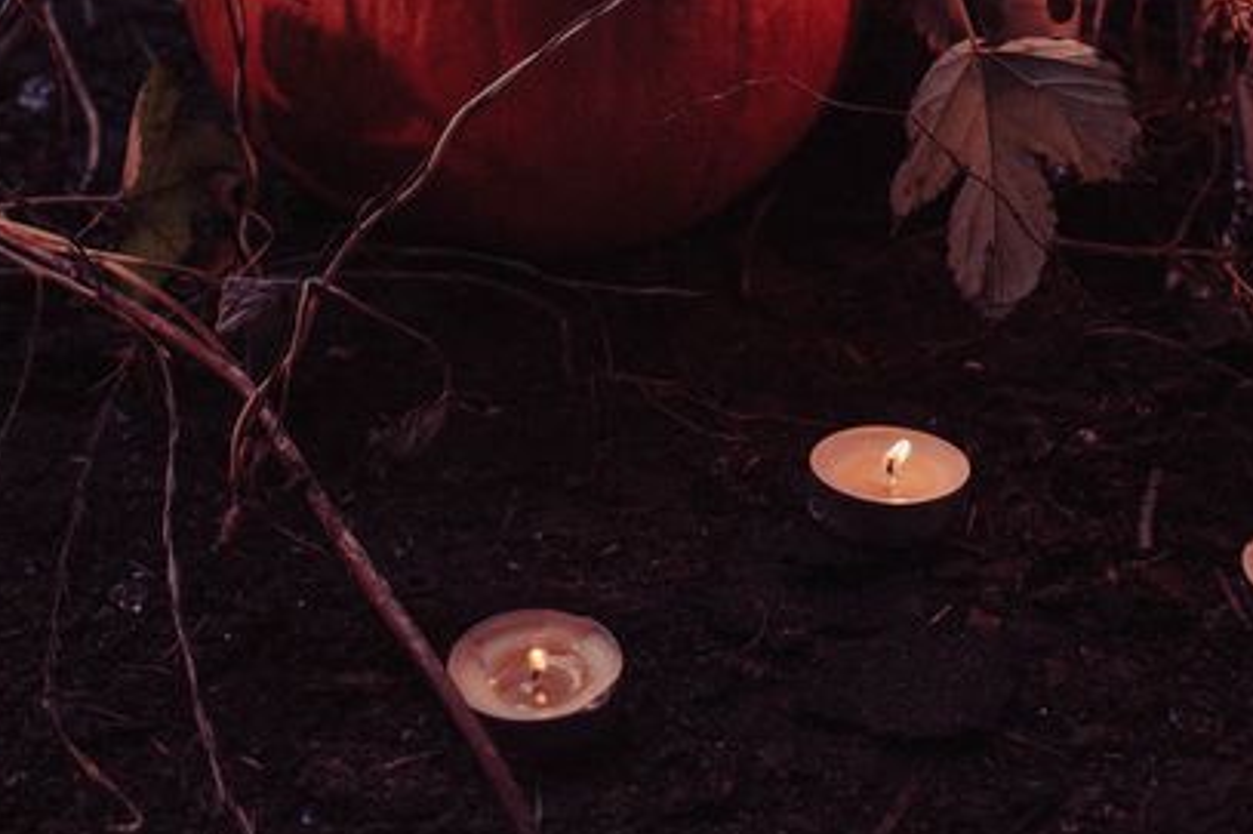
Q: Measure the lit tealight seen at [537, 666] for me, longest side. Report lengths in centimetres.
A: 3.8 centimetres
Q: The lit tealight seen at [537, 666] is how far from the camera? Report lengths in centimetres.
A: 83.2 centimetres
